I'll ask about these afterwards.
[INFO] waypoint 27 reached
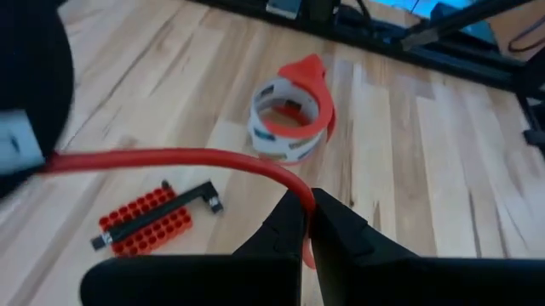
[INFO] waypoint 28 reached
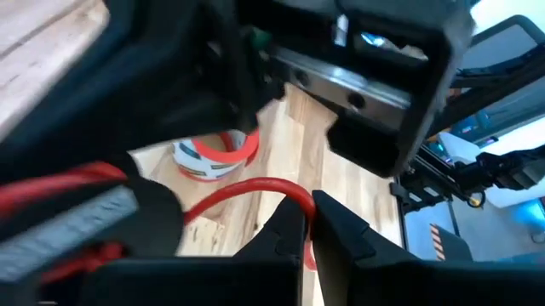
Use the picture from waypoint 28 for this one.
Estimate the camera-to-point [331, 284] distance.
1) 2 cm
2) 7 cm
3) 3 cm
2) 7 cm
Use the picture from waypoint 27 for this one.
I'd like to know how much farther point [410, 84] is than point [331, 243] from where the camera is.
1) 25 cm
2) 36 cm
2) 36 cm
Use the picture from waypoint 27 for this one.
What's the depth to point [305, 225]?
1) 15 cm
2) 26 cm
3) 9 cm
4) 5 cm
3) 9 cm
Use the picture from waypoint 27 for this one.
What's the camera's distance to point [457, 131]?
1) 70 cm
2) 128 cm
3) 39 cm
3) 39 cm
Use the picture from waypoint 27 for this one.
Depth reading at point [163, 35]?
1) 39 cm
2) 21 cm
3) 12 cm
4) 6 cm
1) 39 cm
